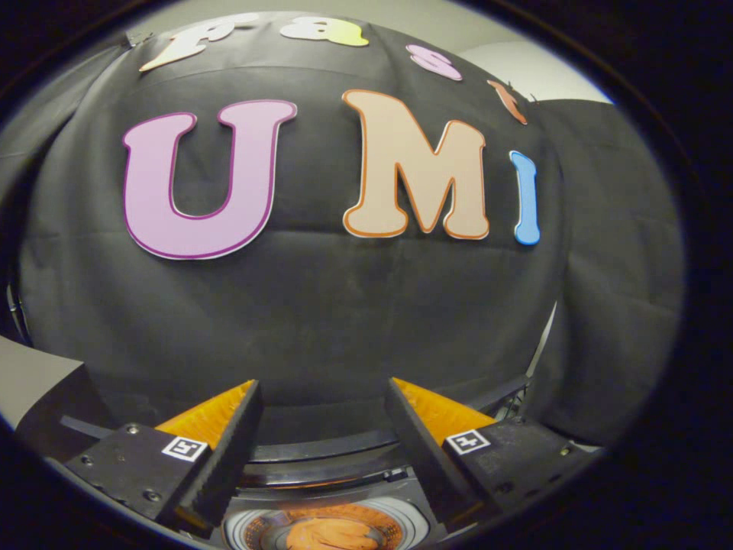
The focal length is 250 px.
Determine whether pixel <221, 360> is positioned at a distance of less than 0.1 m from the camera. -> No.
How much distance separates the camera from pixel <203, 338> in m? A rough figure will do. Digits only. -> 0.30
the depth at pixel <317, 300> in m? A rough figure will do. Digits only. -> 0.35
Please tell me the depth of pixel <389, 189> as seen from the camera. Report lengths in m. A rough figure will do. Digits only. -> 0.36
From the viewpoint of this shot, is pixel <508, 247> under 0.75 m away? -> Yes.
